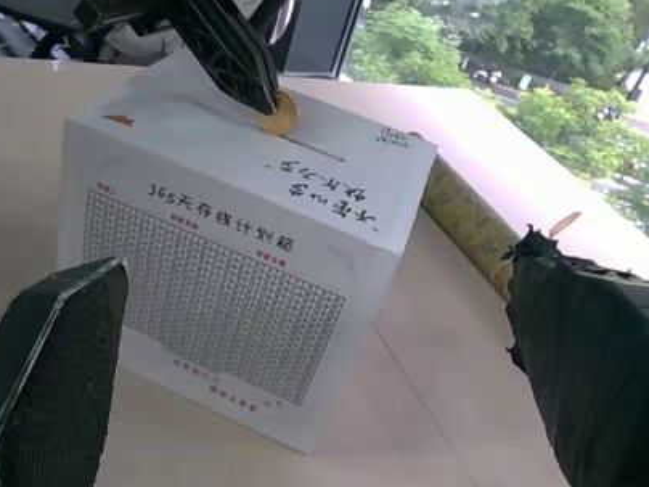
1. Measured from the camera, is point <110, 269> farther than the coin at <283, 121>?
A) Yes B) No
B
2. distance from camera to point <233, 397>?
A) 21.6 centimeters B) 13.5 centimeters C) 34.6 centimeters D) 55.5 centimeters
C
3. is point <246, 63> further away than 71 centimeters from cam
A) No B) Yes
A
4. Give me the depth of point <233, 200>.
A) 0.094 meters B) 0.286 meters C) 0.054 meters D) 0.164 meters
B
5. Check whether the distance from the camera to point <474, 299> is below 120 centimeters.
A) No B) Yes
B
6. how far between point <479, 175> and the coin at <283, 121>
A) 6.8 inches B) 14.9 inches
B
